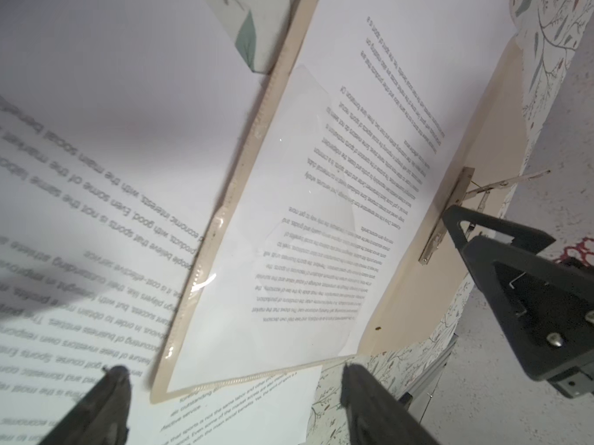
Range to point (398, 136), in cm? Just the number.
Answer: 21.1
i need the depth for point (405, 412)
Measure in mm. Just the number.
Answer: 79
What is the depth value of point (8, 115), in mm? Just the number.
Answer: 64
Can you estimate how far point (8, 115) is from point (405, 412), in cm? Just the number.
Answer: 12.4
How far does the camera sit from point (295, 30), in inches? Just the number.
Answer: 4.8
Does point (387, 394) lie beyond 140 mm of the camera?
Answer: no
